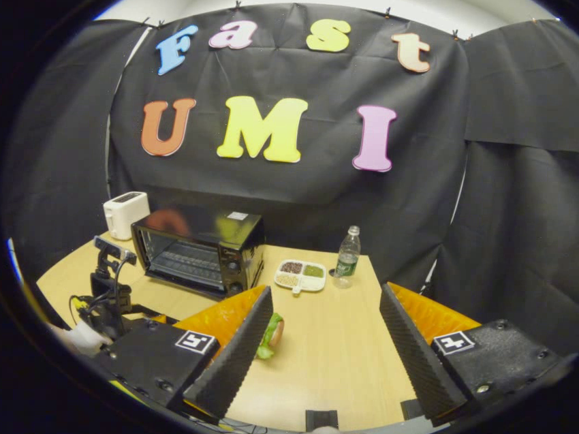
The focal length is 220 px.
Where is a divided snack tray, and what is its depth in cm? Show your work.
Pixel: (301, 274)
Endpoints: (274, 273), (325, 282)
Span in pixels = sqrt((325 - 274)^2 + (282 - 273)^2) = 52 px
Real span ≈ 16.0 cm
Depth = focal length * real span / span in pixels = 220 * 16.0 / 52 = 67.7 cm
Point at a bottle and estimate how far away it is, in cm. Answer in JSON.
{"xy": [347, 253], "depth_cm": 62.8}
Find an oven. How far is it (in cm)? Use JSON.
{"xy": [199, 250], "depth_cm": 60.6}
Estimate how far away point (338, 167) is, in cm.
86.4
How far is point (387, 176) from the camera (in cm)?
88.0
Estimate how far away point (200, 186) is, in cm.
85.8
